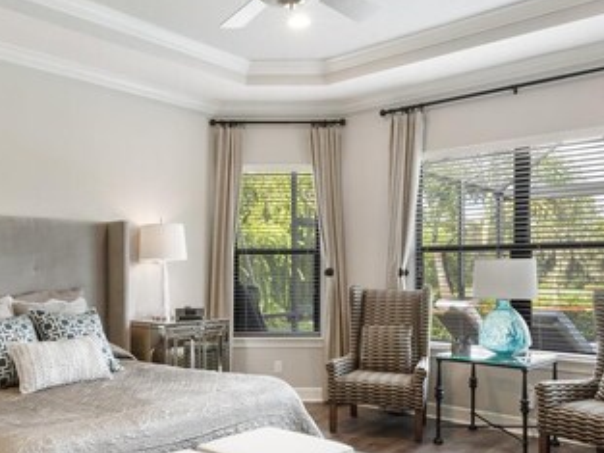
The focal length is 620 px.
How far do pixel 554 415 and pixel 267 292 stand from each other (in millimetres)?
2808

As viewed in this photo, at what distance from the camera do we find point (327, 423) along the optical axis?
16.8 ft

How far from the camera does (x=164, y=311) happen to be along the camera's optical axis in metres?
5.09

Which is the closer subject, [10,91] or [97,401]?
[97,401]

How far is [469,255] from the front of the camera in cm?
551

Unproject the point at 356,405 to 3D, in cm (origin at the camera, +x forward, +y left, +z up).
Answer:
(513, -43, -149)

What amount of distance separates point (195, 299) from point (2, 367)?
9.07ft

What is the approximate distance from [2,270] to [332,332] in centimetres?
306

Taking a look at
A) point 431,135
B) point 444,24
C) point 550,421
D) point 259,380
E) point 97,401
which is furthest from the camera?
point 431,135

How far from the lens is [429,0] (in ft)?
14.4

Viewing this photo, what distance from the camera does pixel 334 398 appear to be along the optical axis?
4.87 metres

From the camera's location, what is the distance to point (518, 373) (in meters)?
5.14

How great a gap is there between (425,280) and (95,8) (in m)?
3.51

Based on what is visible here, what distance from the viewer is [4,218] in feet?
13.1

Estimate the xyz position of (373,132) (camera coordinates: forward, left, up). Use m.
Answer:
(6.00, -0.62, 0.85)

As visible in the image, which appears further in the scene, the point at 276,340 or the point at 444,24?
the point at 276,340

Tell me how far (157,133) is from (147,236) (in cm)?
100

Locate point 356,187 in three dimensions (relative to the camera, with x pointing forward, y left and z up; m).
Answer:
(6.06, -0.48, 0.34)

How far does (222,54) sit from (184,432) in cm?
339

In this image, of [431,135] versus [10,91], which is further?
[431,135]

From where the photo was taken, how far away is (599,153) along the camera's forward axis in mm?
4991

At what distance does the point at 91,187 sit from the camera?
189 inches

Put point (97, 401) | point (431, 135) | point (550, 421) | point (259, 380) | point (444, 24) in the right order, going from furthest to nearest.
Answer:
point (431, 135), point (444, 24), point (550, 421), point (259, 380), point (97, 401)
